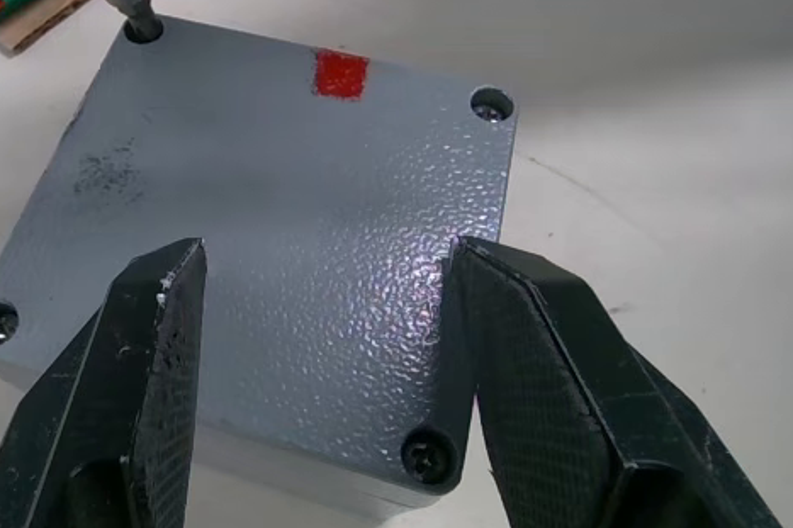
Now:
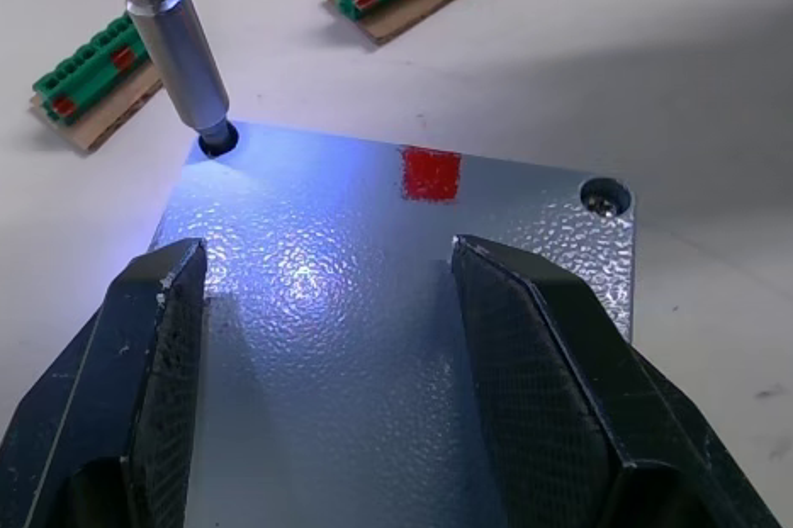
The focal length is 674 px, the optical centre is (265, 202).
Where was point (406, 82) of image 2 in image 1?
[332, 13]
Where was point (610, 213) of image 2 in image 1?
[495, 120]
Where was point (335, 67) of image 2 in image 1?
out of view
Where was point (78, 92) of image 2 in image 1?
out of view
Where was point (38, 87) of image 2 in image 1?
out of view
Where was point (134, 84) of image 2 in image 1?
out of view
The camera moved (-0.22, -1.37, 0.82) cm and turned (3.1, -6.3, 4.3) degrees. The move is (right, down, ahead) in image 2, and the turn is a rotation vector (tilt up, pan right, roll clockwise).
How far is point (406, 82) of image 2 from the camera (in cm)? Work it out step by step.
Same point in image 1: (332, 13)
Lens distortion: small
Corrected for the turn = (332, 13) rotated by (-3.1, 6.3, -4.3) degrees = (393, 42)
Shift in y = 42 - 82 = -40 px
Pixels from centre = 42 - 202 = -160 px
Depth = (focal length * move down - pixels from centre * move ahead) / shift = (674 * (-1.37) - (-160) * 0.82) / (-40) = (-923.38 - (-131.2)) / (-40) = -792.18 / (-40) = 19.8 cm
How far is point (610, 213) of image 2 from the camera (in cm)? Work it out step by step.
Same point in image 1: (495, 120)
Lens distortion: small
Corrected for the turn = (495, 120) rotated by (-3.1, 6.3, -4.3) degrees = (574, 133)
Shift in y = 133 - 213 = -80 px
Pixels from centre = 133 - 202 = -69 px
Depth = (focal length * move down - pixels from centre * move ahead) / shift = (674 * (-1.37) - (-69) * 0.82) / (-80) = (-923.38 - (-56.58)) / (-80) = -866.8 / (-80) = 10.8 cm
